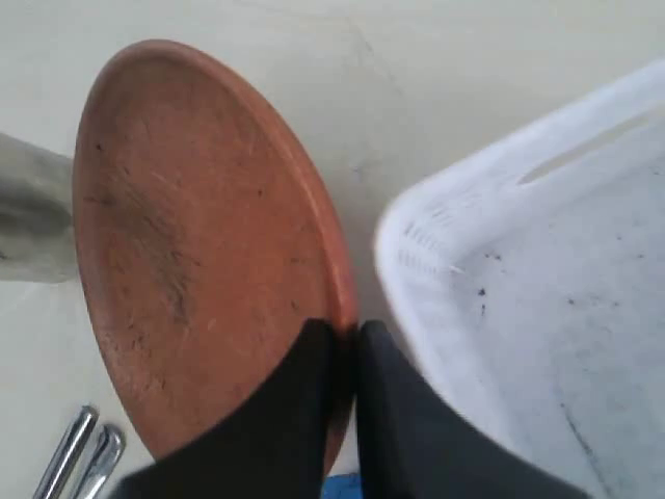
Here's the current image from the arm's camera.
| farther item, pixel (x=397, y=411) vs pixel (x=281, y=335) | pixel (x=281, y=335) |
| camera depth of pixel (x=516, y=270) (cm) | 20.7 |
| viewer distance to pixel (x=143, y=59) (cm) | 15.2 |
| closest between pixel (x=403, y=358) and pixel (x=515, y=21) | pixel (x=403, y=358) |
